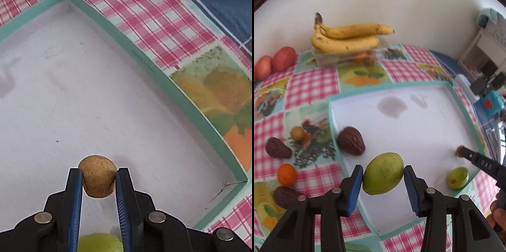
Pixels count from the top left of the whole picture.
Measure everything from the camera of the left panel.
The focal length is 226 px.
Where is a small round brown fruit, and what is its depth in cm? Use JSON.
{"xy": [97, 176], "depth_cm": 11.9}
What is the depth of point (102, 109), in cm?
17.6
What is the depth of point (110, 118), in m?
0.17
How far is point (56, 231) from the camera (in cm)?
7.1
